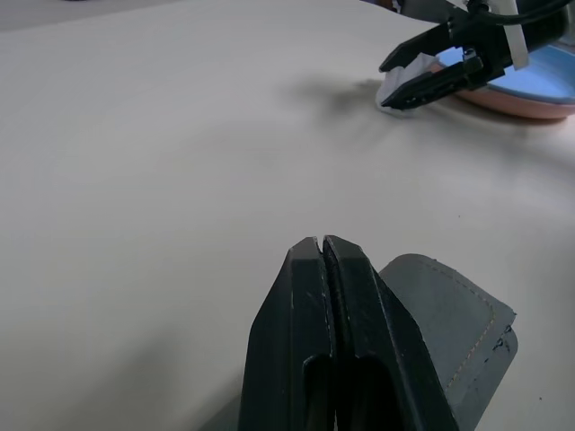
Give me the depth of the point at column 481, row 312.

About 12.4 centimeters.

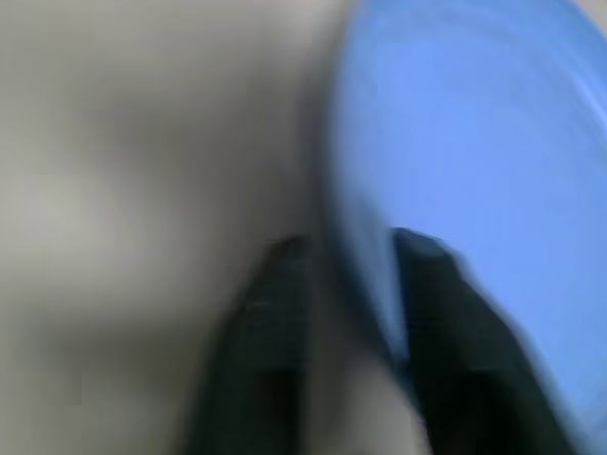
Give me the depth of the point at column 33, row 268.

About 8.1 centimeters.

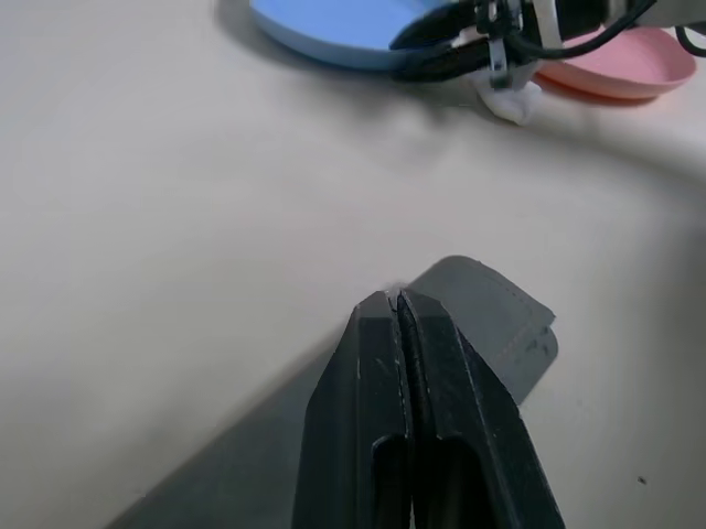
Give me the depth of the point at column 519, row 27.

About 26.3 centimeters.

